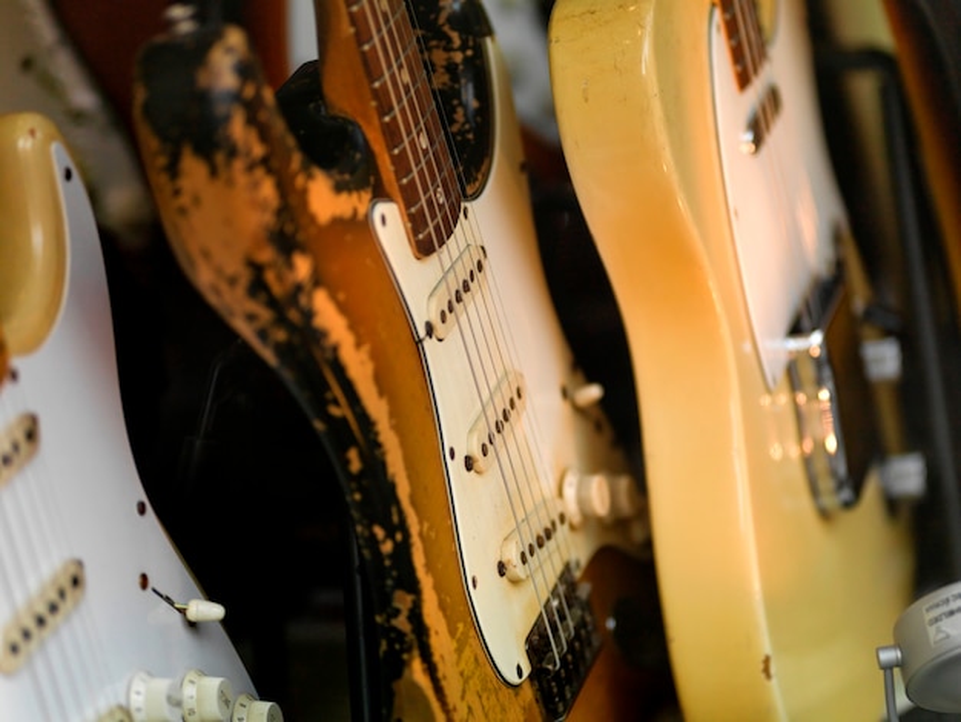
[request] What would the white pickguard located at (478, 375) measure tip to tip? Round it.
[reply] About 0.28m
[request] Can you tell how far the single-coil pickup located at (496, 421) is from the camera? Round it.
[reply] About 0.75m
[request] Give me the range from the camera to the tone knob located at (585, 496). Round it.
[reply] About 0.81m
[request] Depth estimate for the white pickguard located at (478, 375), please. Round it.
[reply] About 0.74m
[request] Planning a pinch grasp: is the tone knob located at (585, 496) narrower than the 0.01m finger gap? Yes or no?
[reply] No
